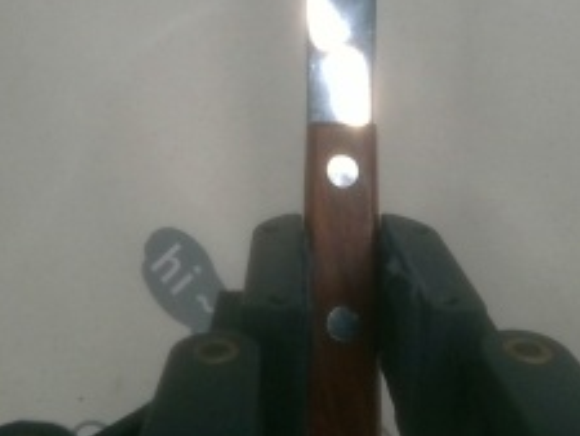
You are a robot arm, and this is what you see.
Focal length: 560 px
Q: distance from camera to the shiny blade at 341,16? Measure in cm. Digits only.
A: 9.1
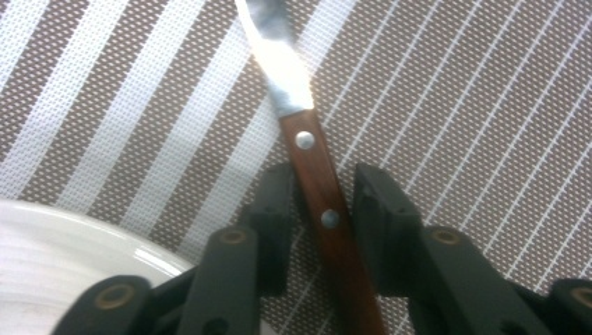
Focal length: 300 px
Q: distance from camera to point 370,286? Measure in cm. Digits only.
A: 9.4
